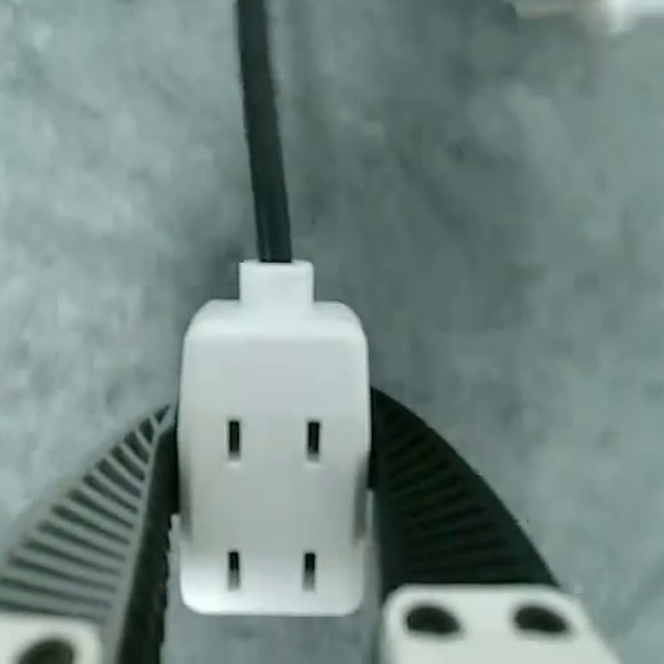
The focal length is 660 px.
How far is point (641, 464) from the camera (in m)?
0.147
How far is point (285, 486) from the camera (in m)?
0.107
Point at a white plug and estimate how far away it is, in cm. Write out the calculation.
Location: (272, 431)
Endpoints: (177, 438), (369, 438)
Span in the image = 369 - 177 = 192 px
Physical span ≈ 3.1 cm
Distance from the camera = focal length · physical span / span in the image = 660 · 3.1 / 192 = 10.7 cm
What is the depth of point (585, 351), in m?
0.140
